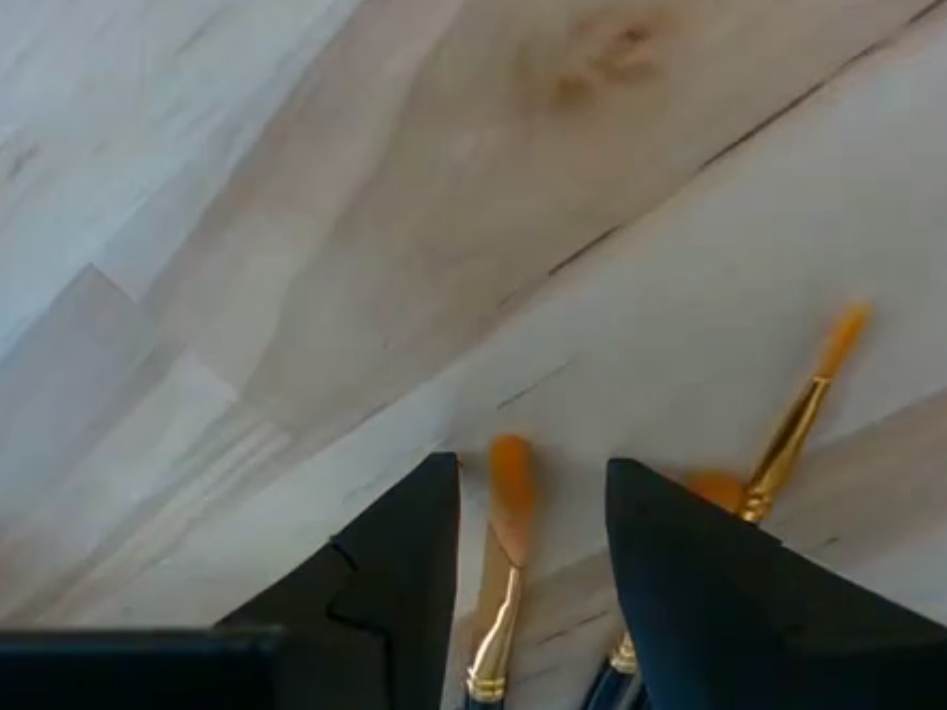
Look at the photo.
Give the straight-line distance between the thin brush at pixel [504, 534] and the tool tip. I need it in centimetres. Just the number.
1.2
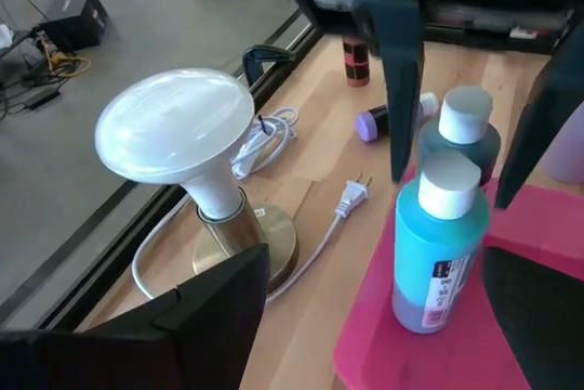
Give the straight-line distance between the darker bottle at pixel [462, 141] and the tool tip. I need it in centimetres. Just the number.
12.1
